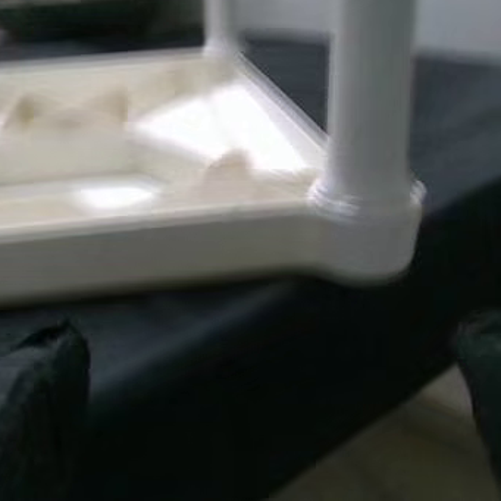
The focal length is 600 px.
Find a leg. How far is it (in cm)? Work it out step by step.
Position in the image: (370, 66)
Edge pixels: (329, 66), (412, 70)
Apparent size = √((412 − 329)² + (70 − 66)²) = 83 px
True size ≈ 3.1 cm
Distance from the camera = focal length × true size / apparent size = 600 × 3.1 / 83 = 22.4 cm
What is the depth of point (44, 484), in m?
0.081
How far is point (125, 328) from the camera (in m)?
0.237
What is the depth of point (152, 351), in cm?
22.3
